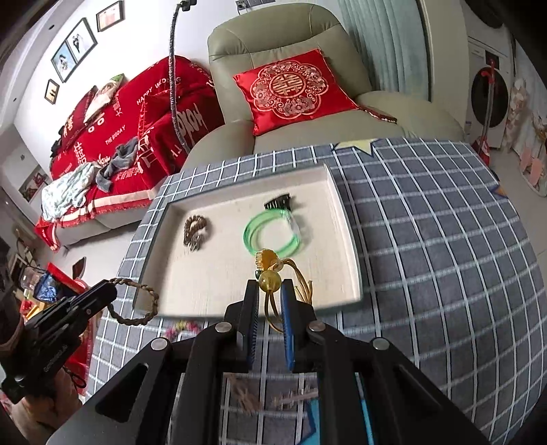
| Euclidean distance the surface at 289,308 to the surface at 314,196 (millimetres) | 245 |
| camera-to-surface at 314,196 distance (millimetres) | 307 |
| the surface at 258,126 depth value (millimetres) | 738 |
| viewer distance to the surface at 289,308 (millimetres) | 86 |
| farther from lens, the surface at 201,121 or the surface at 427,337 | surface at 201,121 |
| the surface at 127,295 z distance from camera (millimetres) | 307 |
